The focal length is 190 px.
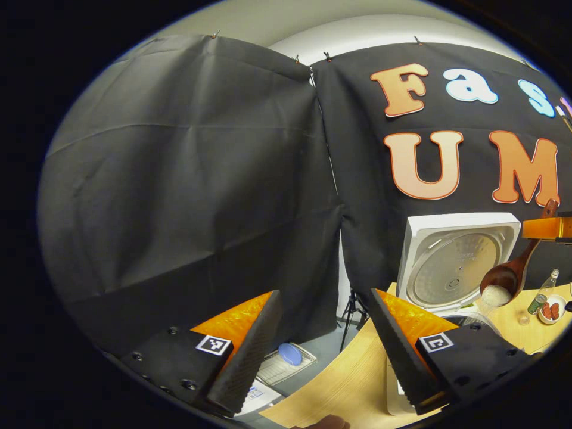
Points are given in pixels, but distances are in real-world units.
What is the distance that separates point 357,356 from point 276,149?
80.5 cm

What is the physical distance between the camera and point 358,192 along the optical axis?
887 millimetres

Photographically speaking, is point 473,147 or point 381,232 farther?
point 381,232

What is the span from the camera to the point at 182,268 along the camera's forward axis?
16.98 inches

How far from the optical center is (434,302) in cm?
26.2

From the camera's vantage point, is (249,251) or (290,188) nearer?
(249,251)

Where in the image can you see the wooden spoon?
(505, 275)

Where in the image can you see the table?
[332,387]

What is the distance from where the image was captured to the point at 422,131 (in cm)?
53.9

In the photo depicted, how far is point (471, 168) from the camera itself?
41.7cm

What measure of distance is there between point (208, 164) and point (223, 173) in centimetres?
5.3

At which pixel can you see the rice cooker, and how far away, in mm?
(456, 262), 217 mm

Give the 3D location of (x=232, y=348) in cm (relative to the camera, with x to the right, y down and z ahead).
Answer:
(-3.0, 7.1, 6.7)

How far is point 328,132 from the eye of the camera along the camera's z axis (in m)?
0.886

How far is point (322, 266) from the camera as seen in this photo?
0.925 meters

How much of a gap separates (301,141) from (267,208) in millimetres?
379

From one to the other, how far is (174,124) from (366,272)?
45.43 inches

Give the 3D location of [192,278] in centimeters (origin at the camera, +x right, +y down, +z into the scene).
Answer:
(-26.3, 19.1, 44.9)

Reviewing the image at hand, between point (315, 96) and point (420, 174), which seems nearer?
point (420, 174)

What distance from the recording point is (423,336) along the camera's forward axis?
0.054 m
